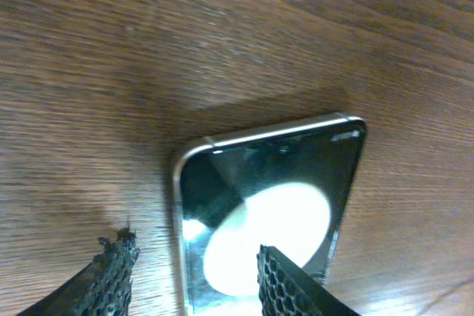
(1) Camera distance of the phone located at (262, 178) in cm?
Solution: ~9.1cm
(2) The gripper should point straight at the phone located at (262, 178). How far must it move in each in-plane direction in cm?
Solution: right 2.1cm, then up 2.6cm
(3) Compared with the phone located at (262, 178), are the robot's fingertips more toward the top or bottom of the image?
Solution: bottom
